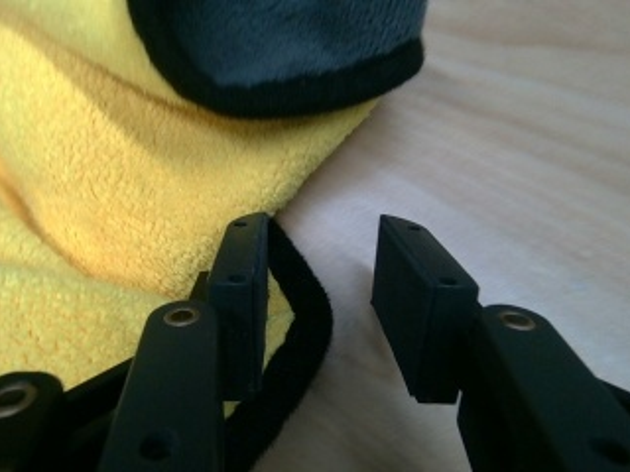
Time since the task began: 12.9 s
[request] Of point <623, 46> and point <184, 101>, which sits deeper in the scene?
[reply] point <623, 46>
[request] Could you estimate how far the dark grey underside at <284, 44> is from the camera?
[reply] 118 millimeters
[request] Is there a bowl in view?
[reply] No, there isn't.
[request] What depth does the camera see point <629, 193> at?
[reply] 125 millimeters
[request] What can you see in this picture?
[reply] I can see my open black gripper over a pale, wood-look surface, next to a folded yellow and dark grey cloth with black edging.
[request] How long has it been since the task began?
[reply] 12.9 seconds
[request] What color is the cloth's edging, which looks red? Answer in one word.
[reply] Black
